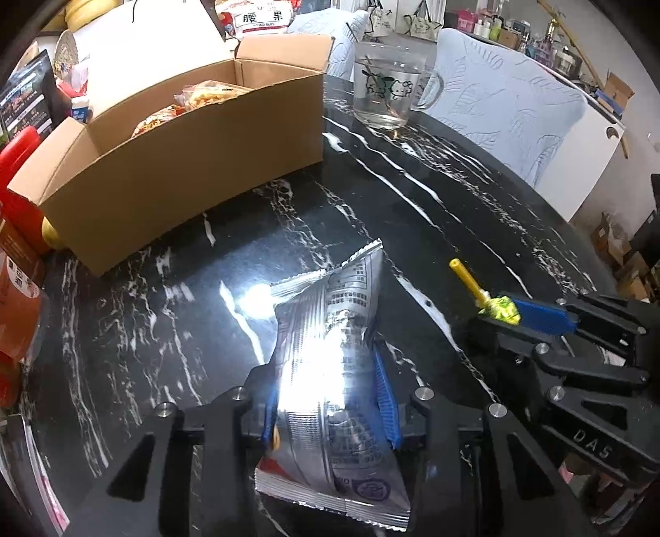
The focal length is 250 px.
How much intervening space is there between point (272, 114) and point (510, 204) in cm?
24.2

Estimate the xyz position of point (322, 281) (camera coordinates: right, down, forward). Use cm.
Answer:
(-0.2, 0.1, 9.4)

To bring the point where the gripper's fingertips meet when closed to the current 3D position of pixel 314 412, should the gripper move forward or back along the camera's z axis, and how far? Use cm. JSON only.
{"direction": "back", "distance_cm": 6.2}

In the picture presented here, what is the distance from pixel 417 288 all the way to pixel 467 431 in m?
0.101

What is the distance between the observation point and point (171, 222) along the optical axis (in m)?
0.167

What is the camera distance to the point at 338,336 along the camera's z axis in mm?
78

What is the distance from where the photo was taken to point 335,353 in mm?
76

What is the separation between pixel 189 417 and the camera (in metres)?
0.066

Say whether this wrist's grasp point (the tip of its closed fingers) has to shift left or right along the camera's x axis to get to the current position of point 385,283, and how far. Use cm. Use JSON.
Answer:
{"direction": "right", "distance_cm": 3.5}

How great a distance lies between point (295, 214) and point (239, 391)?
0.444ft

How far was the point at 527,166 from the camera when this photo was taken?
424mm

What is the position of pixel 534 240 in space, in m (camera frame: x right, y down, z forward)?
(0.199, -0.037, 0.183)

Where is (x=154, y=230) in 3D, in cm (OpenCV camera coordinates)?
(-13.5, -3.8, 16.0)

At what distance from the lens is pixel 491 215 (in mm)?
195

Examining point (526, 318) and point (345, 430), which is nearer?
point (345, 430)

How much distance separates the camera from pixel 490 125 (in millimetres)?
451

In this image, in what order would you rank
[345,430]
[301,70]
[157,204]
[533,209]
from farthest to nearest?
[533,209]
[301,70]
[157,204]
[345,430]

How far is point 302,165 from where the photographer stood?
211 mm

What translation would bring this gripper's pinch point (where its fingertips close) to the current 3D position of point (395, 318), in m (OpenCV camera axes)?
(0.038, -0.012, 0.010)

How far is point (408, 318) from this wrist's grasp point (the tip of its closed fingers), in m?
0.049

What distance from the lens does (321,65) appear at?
0.148m

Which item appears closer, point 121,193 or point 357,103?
point 121,193

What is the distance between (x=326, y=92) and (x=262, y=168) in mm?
296

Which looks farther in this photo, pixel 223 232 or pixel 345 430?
pixel 223 232

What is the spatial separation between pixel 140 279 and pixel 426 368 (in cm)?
19.8

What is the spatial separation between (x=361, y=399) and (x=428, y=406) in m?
0.022

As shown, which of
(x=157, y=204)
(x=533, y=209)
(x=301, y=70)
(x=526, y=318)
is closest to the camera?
(x=526, y=318)
